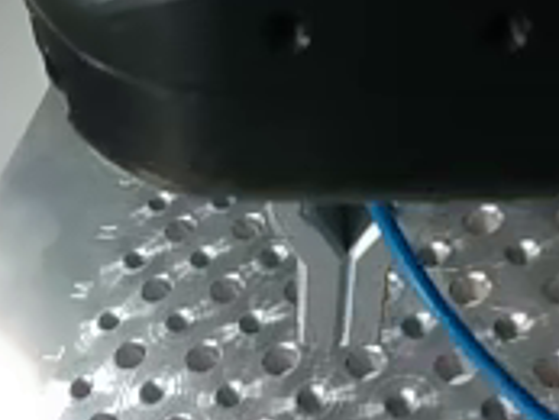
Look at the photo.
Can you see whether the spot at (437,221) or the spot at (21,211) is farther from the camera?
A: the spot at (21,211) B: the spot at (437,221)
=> A
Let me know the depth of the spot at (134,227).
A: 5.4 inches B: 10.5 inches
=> B
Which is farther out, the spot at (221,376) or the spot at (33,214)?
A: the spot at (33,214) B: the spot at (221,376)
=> A
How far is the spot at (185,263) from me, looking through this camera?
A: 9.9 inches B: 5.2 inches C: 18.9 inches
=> A
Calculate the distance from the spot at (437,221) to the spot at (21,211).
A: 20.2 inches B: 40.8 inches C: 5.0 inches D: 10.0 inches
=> C
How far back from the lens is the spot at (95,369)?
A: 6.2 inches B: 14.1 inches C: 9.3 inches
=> C
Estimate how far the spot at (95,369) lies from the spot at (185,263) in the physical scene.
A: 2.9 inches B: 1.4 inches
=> B
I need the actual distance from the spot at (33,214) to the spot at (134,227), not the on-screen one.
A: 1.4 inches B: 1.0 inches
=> A
